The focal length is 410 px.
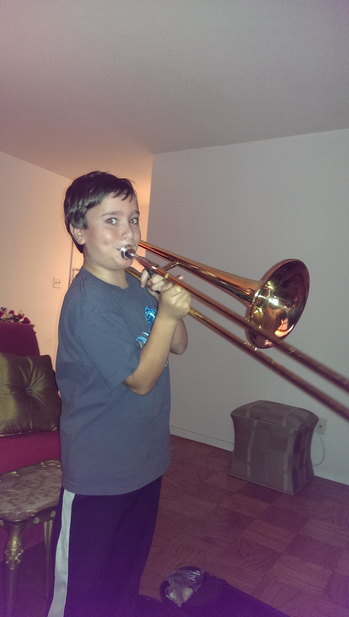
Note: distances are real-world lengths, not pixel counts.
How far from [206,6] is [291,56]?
56cm

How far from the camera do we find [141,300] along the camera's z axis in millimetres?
1055

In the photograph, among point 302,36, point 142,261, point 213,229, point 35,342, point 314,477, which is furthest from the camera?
point 213,229

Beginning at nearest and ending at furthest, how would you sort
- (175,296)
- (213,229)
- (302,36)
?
1. (175,296)
2. (302,36)
3. (213,229)

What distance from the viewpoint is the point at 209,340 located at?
3.42 meters

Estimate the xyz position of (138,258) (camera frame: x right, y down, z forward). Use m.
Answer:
(-0.09, -0.13, 1.04)

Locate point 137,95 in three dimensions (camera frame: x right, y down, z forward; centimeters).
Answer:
(-25, -143, 274)

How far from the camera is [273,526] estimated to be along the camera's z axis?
2123mm

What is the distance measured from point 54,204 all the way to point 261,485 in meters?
3.65

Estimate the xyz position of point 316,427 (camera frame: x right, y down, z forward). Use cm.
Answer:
(100, 84, 290)

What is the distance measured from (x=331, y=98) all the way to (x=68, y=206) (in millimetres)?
2227

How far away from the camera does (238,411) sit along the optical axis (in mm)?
2764

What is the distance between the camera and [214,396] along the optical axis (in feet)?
11.1

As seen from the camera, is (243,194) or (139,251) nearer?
(243,194)

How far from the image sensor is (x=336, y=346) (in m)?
2.85

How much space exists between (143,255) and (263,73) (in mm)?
2797

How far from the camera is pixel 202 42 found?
2.12m

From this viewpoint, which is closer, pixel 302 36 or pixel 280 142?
pixel 302 36

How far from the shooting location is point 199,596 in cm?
120

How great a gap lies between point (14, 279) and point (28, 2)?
9.08ft

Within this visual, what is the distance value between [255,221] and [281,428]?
159 centimetres

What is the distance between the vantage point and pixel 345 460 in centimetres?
282

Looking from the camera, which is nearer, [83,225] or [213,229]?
[83,225]
